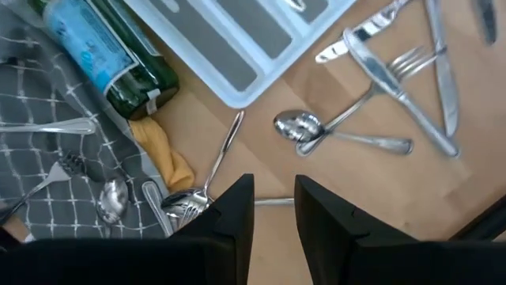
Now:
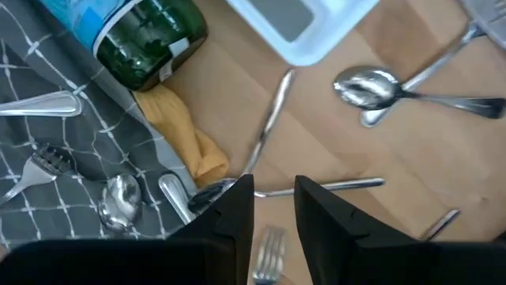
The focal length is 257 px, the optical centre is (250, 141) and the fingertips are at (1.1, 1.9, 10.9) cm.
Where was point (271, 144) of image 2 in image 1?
[226, 164]
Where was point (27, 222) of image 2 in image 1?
[46, 210]
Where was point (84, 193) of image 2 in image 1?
[88, 191]
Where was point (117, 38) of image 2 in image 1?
[118, 86]
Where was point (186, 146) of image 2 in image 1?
[162, 160]
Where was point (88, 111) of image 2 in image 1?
[98, 131]
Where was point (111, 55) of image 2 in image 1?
[113, 96]
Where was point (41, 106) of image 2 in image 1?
[69, 127]
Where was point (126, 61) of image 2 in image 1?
[122, 100]
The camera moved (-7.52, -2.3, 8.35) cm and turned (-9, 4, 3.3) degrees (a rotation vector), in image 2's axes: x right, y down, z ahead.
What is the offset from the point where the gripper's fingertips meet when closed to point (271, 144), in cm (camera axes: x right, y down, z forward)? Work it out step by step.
In image 1: (226, 164)
Lens distortion: small
Without the rotation = (226, 164) rotated by (9, -4, -3.3) degrees = (208, 125)
Shift in x = 208 - 271 = -63 px
Pixels from centre = 208 - 250 = -42 px
Depth = (focal length * move right - pixels from centre * move ahead) / shift = (257 * (-7.52) - (-42) * 8.35) / (-63) = (-1932.64 - (-350.7)) / (-63) = -1581.94 / (-63) = 25.1 cm
Right of the camera = (x - centre x) * depth / focal length = (271 - 250) * 25.1 / 257 = 2.1 cm
Down from the camera = (y - centre y) * depth / focal length = (144 - 141) * 25.1 / 257 = 0.3 cm
Offset = (right, down, depth) - fingertips = (2.1, 0.3, 25.1) - (1.1, 1.9, 10.9) = (1.0, -1.6, 14.2) cm
Would the fingertips close on that exact spot? no
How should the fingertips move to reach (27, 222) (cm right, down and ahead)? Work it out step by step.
In image 1: (46, 210)
Lens distortion: small
Without the rotation = (46, 210) rotated by (9, -4, -3.3) degrees = (26, 183)
Shift in y = 183 - 222 = -39 px
Pixels from centre = 183 - 141 = 42 px
Depth = (focal length * move down - pixels from centre * move ahead) / shift = (257 * (-2.3) - 42 * 8.35) / (-39) = (-591.1 - 350.7) / (-39) = -941.8 / (-39) = 24.1 cm
Right of the camera ~ -21.2 cm
Down from the camera ~ 7.8 cm
Offset = (right, down, depth) - fingertips = (-21.2, 7.8, 24.1) - (1.1, 1.9, 10.9) = (-22.3, 5.9, 13.2) cm
Would the fingertips close on that exact spot? no
